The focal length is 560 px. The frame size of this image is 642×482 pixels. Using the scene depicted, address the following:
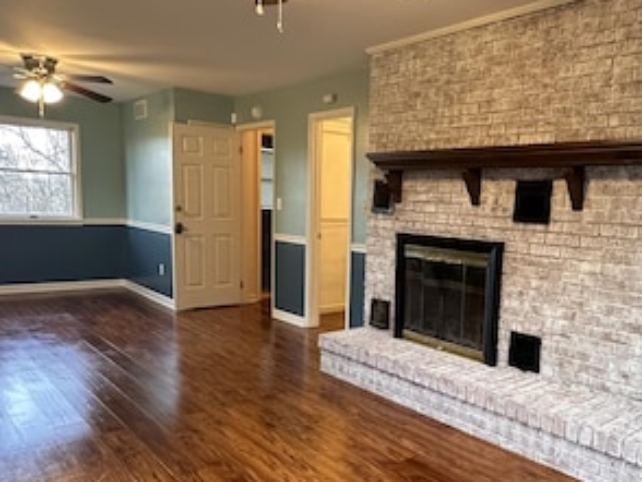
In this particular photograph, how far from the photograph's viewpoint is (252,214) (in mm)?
7281

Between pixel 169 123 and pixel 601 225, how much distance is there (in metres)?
5.10

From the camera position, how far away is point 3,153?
7.47m

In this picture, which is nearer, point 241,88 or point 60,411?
point 60,411

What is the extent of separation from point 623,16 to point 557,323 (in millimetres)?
1696

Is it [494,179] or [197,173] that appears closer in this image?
[494,179]

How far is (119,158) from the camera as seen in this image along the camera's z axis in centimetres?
813

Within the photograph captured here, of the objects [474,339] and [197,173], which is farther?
[197,173]

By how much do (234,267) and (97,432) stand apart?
155 inches

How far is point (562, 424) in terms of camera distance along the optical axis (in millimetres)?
2612

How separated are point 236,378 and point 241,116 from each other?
358 cm

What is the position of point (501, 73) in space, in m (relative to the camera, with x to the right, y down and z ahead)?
(1.16, -1.05, 3.50)

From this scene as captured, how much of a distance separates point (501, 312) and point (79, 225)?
6103 mm

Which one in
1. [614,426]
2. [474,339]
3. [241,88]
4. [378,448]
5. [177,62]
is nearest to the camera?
[614,426]

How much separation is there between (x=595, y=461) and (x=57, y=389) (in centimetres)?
345

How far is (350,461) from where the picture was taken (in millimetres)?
2884

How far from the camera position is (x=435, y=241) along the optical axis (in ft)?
12.9

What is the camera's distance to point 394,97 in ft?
14.3

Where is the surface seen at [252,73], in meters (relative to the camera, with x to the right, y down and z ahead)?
(-0.56, -1.53, 5.58)

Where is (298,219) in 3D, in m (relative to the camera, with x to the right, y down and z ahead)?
(-0.17, -0.19, 5.92)

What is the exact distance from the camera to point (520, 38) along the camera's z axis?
338cm

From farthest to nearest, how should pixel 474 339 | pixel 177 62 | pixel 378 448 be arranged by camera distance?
1. pixel 177 62
2. pixel 474 339
3. pixel 378 448

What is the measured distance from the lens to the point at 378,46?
4.40 meters
